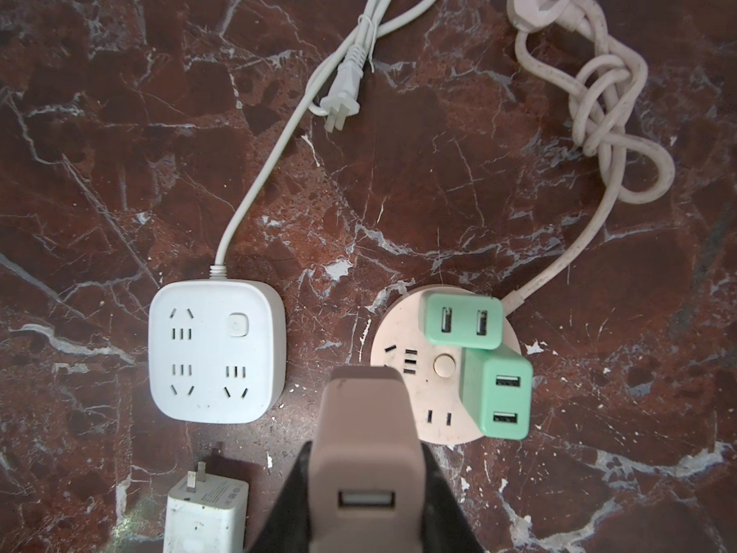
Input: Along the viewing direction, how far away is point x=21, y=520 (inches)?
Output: 10.8 in.
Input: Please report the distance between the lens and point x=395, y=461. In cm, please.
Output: 6.6 cm.
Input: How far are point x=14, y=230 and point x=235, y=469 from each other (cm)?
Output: 28.2 cm.
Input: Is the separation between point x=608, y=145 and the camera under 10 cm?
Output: No.
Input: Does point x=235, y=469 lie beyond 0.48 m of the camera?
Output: No.
